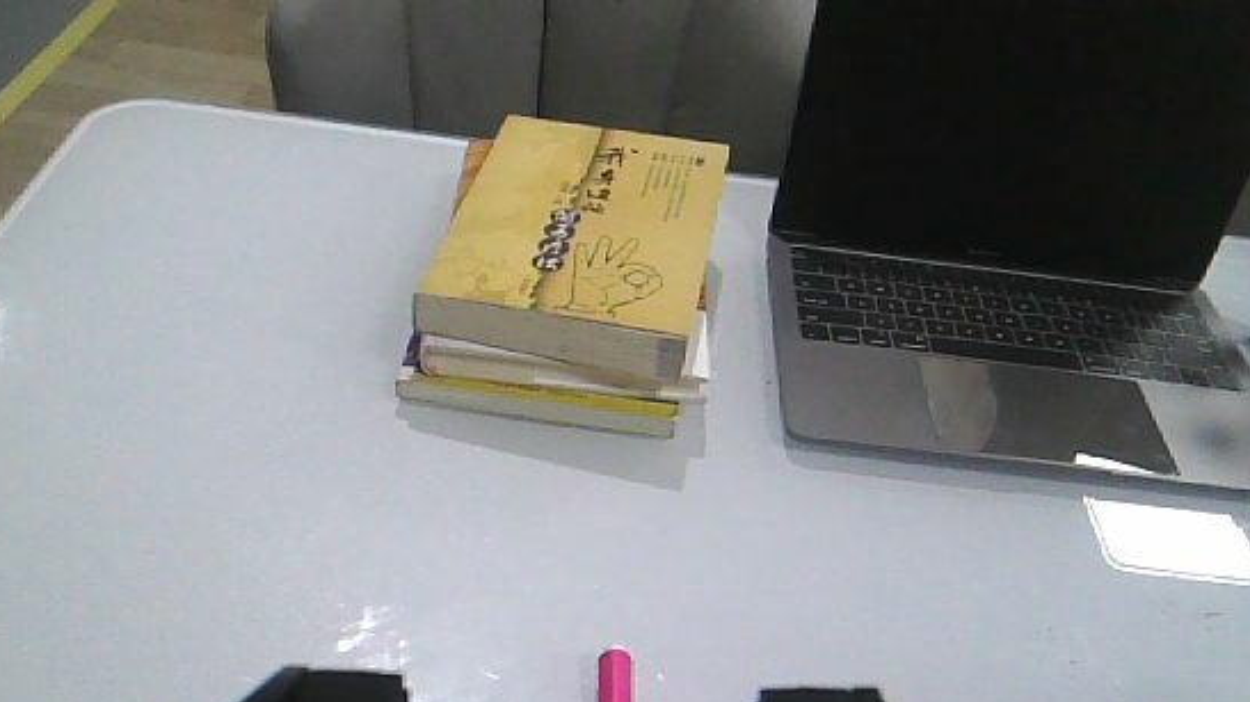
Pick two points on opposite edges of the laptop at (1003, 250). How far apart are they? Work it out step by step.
Actual size ≈ 30.0 cm
Edges: (768, 250), (1214, 250)
Size in pixels = 1214 - 768 = 446 px
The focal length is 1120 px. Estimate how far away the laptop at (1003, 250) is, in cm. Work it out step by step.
Distance = focal length * actual size / size in pixels = 1120 * 30.0 / 446 = 75.3 cm
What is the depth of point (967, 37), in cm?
68.5
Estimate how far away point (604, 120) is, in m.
1.07
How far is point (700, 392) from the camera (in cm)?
60.1
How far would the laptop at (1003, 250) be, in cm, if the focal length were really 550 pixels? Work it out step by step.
Distance = focal length * actual size / size in pixels = 550 * 30.0 / 446 = 37.0 cm
